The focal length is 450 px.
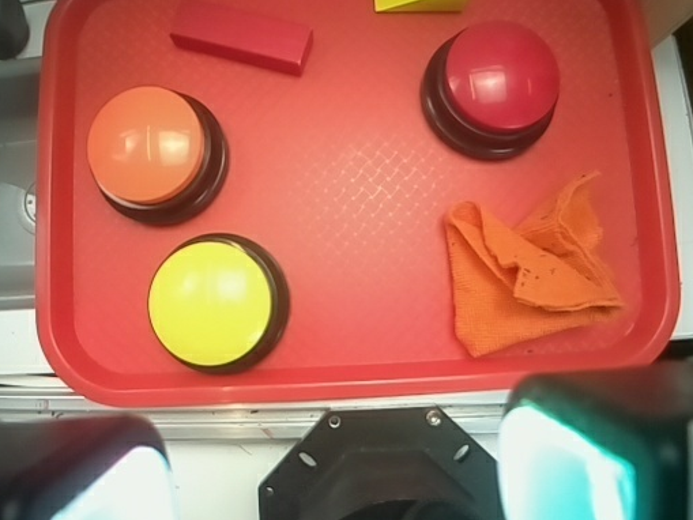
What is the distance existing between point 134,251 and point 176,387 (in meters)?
0.097

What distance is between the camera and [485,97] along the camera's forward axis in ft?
0.903

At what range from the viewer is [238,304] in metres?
0.258

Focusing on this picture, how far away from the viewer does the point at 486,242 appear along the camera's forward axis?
283 millimetres

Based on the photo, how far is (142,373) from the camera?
0.967 feet

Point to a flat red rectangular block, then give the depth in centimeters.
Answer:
[241, 36], 30.5 centimeters

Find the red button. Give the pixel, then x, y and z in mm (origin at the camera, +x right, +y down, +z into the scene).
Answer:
[492, 85], at (88, -106, 273)

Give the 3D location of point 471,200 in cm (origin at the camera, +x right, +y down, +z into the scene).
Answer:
(8.4, -4.0, 30.3)

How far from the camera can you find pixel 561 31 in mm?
319

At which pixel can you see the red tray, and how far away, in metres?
[354,183], 0.306 metres

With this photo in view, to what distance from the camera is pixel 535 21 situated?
319 millimetres

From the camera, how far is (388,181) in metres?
0.306

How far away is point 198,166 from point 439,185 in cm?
15.6

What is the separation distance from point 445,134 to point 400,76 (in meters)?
0.053

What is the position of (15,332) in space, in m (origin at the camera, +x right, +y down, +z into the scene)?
(-0.238, 0.051, 0.307)

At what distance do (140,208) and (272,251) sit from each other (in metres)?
0.087

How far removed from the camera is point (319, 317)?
296 millimetres
